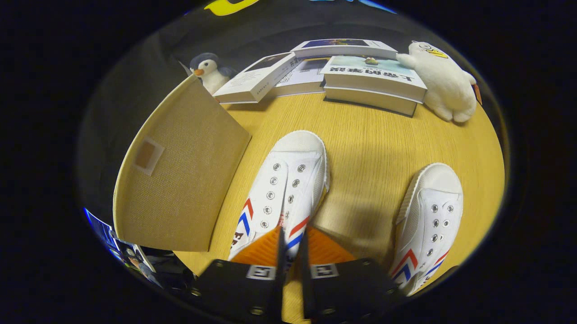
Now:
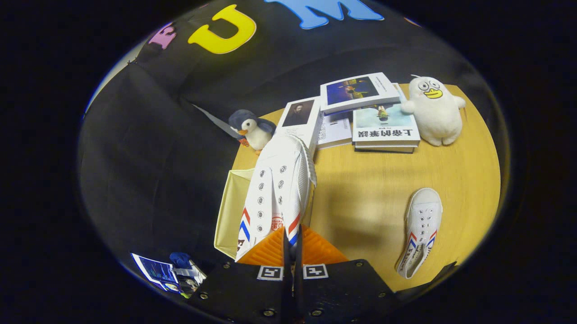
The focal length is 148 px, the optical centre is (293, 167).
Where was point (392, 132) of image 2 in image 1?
[383, 73]
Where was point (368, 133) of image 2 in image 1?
[346, 69]
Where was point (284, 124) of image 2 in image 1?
[247, 70]
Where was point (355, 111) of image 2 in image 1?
[334, 56]
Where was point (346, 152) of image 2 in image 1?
[311, 100]
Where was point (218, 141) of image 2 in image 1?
hidden
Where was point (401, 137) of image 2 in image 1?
[397, 80]
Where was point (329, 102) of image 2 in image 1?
[305, 46]
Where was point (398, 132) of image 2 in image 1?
[393, 75]
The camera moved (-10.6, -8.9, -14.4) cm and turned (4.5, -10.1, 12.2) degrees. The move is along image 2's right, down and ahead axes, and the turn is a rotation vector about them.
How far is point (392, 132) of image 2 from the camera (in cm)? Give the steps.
Same point in image 1: (383, 73)
Lens distortion: too large to triangulate
Estimated depth ≈ 28.6 cm
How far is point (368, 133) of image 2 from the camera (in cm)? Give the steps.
Same point in image 1: (346, 69)
Lens distortion: too large to triangulate
Estimated depth ≈ 32.1 cm
